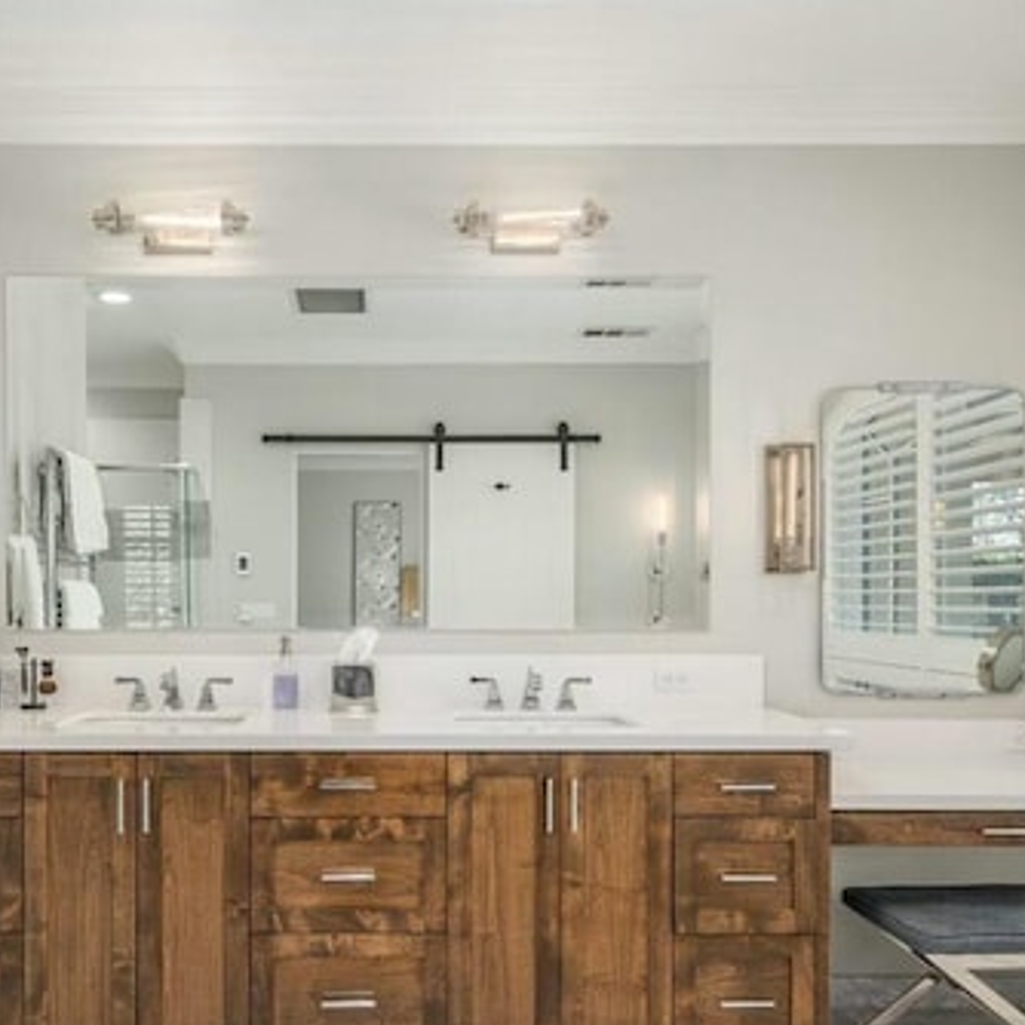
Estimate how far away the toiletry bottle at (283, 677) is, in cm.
312.0
